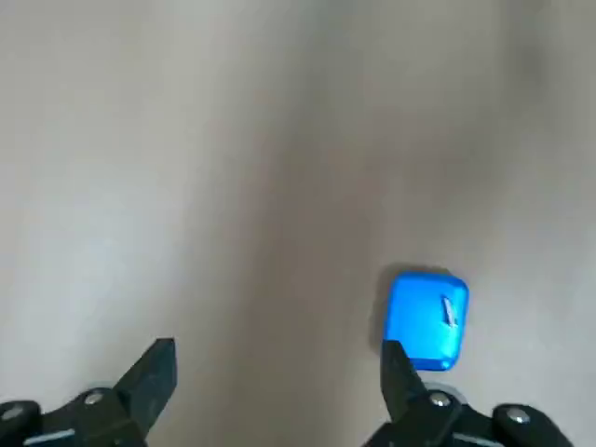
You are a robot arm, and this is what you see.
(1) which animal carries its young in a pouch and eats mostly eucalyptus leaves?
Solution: The koala does.
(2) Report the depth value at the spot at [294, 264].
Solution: 0.38 meters
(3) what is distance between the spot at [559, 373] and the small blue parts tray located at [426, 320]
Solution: 0.20 meters
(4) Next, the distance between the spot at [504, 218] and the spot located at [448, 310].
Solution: 0.12 meters
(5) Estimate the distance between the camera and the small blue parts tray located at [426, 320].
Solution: 0.37 meters
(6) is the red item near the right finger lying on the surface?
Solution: The item near the right finger is blue, not red, and it is lying on the surface.
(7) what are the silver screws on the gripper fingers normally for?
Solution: fastening parts together
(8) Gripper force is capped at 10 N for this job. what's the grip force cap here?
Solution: The grip force is capped at 10 N.
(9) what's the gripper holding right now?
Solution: nothing, jaws are open
